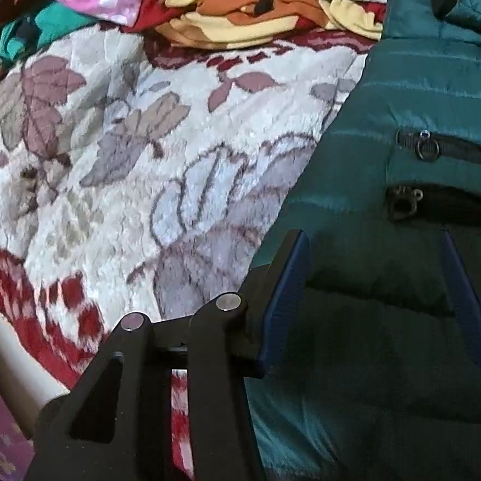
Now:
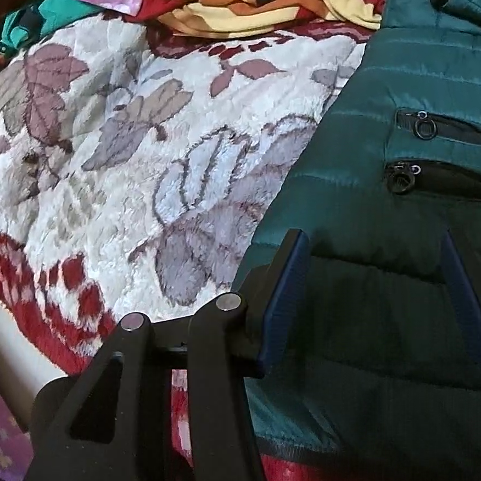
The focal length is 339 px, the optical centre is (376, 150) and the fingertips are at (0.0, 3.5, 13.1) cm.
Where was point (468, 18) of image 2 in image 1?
[471, 28]
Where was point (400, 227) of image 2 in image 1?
[401, 255]
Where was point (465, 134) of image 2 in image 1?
[469, 154]
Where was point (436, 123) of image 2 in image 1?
[439, 143]
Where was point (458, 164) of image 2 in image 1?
[461, 187]
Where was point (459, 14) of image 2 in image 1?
[463, 24]
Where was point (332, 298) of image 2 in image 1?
[332, 326]
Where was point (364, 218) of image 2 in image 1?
[364, 245]
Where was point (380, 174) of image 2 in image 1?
[381, 200]
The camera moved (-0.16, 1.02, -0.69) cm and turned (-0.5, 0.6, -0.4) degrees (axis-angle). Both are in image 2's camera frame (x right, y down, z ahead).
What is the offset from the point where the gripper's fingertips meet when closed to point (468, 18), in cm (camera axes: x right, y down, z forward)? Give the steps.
Match in image 1: (471, 28)
Lens distortion: too large to triangulate
Estimated depth ≈ 27.1 cm
Right of the camera ≈ 8.0 cm
Down from the camera ≈ -11.4 cm
Offset = (right, down, depth) - fingertips = (8.0, -11.4, 27.1) - (0.0, 3.5, 13.1) = (8.0, -14.9, 14.0) cm
Is that point where the fingertips would close? no
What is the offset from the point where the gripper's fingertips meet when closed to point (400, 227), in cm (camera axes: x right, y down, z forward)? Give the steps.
Match in image 1: (401, 255)
Lens distortion: too large to triangulate
Estimated depth ≈ 14.6 cm
Right of the camera = (x - centre x) * depth / focal length = (400 - 376) * 14.6 / 339 = 1.0 cm
Down from the camera = (y - centre y) * depth / focal length = (227 - 150) * 14.6 / 339 = 3.3 cm
Offset = (right, down, depth) - fingertips = (1.0, 3.3, 14.6) - (0.0, 3.5, 13.1) = (1.0, -0.2, 1.5) cm
Is that point where the fingertips would close? no
